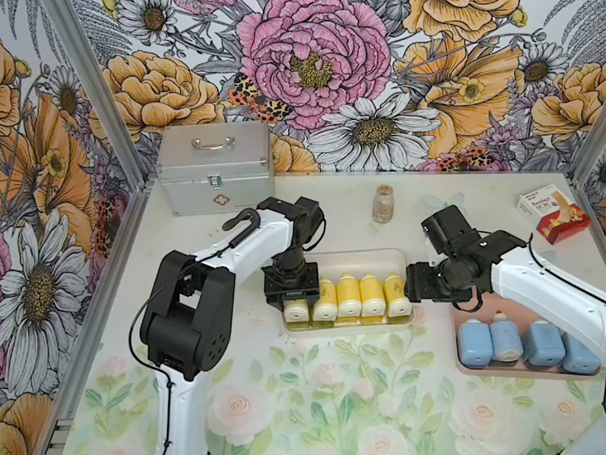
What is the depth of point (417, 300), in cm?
79.4
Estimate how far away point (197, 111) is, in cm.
112.5
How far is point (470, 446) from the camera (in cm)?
81.5
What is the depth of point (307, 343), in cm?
93.6
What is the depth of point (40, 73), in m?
0.87
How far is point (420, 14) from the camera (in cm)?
94.7
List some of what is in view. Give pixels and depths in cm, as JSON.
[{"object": "blue sharpener", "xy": [541, 350], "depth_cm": 84.8}, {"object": "blue sharpener with white nozzle", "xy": [506, 342], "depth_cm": 84.6}, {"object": "red white cardboard box", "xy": [558, 219], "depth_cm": 109.3}, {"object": "small glass bottle brown cap", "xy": [383, 211], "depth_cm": 111.8}]
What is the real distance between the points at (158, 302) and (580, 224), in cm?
96.0
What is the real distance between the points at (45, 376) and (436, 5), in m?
1.05
